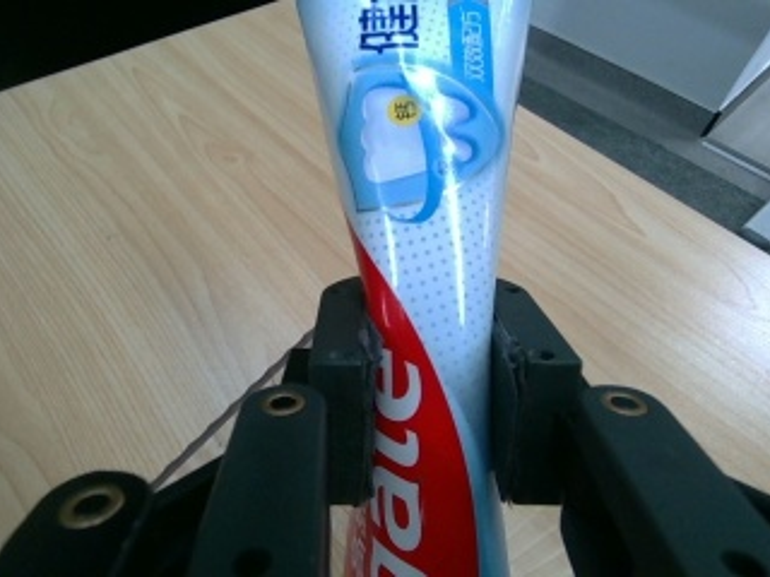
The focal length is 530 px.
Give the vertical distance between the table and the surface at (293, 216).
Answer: Around 0.0 cm.
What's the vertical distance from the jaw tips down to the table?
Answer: Around 13.2 cm.
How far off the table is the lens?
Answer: Around 22.6 cm.
